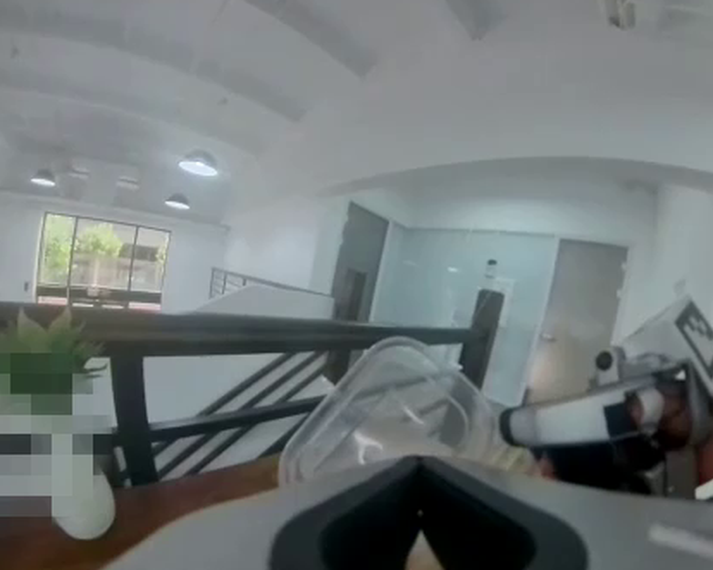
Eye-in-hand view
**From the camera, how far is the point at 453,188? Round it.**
14 ft

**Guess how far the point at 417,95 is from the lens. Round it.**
8 ft

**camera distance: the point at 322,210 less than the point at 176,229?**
Yep

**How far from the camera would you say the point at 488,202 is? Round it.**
13 ft

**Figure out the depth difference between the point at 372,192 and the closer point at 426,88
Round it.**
6 ft

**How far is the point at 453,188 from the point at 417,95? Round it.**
7 ft

